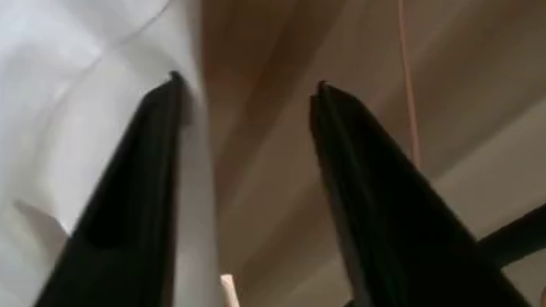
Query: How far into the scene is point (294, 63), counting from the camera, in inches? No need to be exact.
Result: About 26 inches.
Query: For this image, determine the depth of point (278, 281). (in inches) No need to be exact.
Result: About 41 inches.
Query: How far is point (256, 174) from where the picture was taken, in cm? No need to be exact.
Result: About 85 centimetres.
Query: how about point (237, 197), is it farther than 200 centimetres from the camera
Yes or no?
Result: No.
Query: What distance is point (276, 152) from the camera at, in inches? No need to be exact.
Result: About 31 inches.
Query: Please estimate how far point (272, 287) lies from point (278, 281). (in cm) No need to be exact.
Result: About 4 centimetres.
